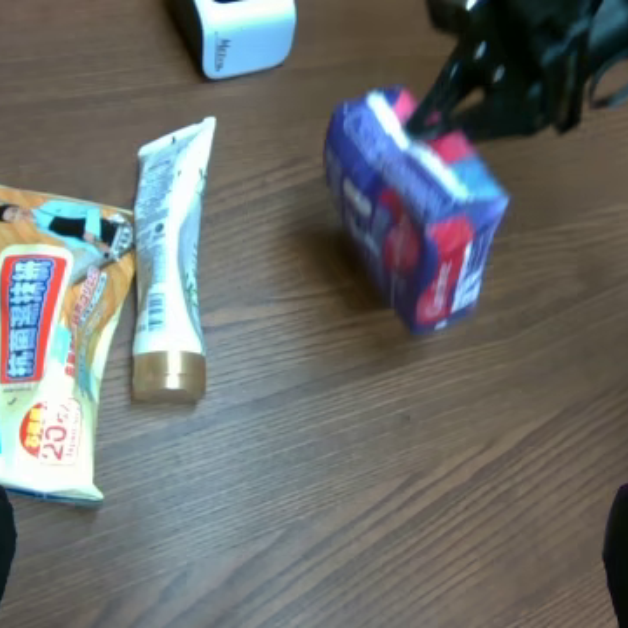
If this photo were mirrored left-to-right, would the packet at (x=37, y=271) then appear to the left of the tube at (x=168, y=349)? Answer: No
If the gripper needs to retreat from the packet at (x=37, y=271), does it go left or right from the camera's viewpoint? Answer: Right
